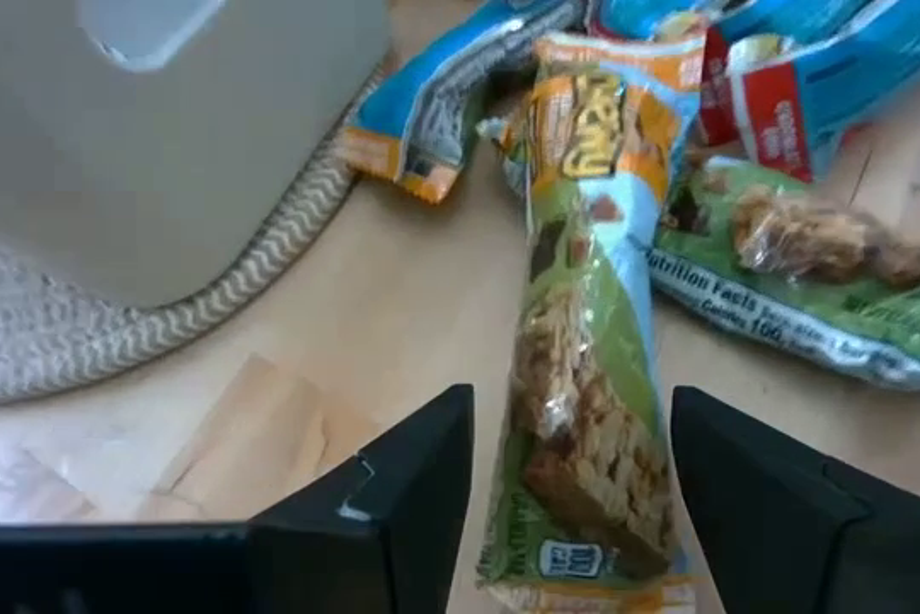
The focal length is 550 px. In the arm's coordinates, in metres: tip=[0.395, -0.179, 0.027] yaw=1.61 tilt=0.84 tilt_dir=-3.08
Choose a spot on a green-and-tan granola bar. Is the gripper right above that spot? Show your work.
Green-and-tan granola bar: at (590, 341)
Spot straight below the gripper: (573, 408)
Gap right in the image ≈ 0.002 m
Gap up in the image ≈ 0.008 m
Image right, in the arm's axes = (cos(yaw), sin(yaw)) = (cos(1.61), sin(1.61)) = (-0.039, 0.999)
Image up, in the arm's axes = (-sin(yaw), cos(yaw)) = (-0.999, -0.039)
Move = gap right × image right + gap up × image up = 0.002 × (-0.039, 0.999) + 0.008 × (-0.999, -0.039) = (-0.008, 0.002) m
New position = tip + move = (0.395, -0.179) + (-0.008, 0.002) = (0.387, -0.177) m
Distance to move = √((-0.008)² + 0.002²) = 0.008 m
Lined up (within 0.02 m)? 0.008 < 0.02, so yes
